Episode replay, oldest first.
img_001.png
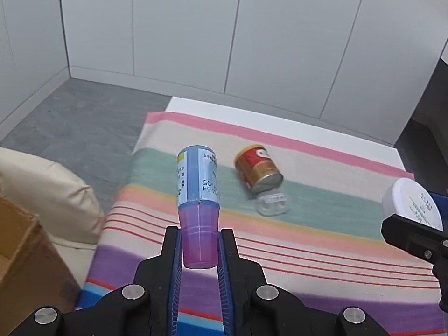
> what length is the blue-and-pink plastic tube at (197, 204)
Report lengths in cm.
5.7 cm
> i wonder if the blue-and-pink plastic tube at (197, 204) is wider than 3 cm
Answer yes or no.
no
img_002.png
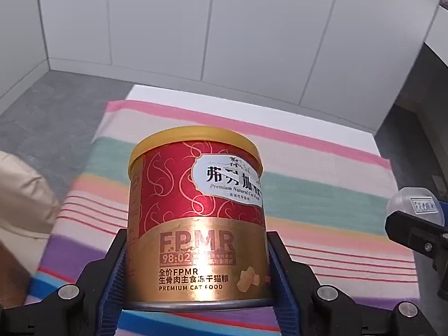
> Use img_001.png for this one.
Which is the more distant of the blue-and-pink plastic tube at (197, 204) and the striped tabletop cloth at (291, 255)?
the striped tabletop cloth
